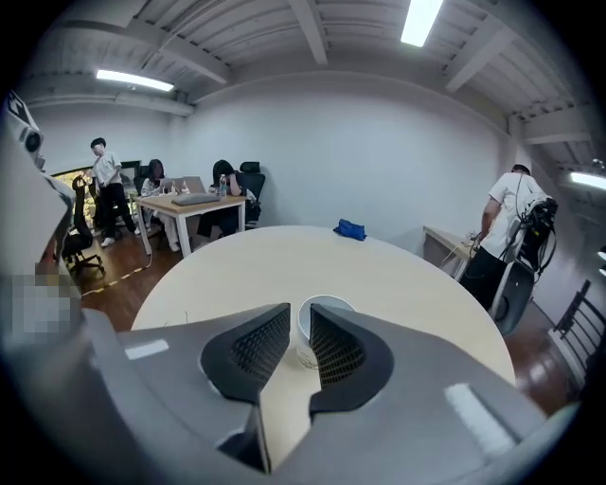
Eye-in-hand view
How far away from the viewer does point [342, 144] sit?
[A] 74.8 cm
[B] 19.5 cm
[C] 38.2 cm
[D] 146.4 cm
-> [D]
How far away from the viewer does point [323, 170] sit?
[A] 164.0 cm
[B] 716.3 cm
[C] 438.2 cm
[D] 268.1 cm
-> [A]
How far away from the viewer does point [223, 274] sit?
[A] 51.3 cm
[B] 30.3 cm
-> [B]
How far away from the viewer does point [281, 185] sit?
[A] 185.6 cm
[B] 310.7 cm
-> [A]
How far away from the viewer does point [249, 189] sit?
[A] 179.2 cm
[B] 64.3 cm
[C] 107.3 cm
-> [A]
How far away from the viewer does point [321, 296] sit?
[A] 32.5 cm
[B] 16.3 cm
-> [B]
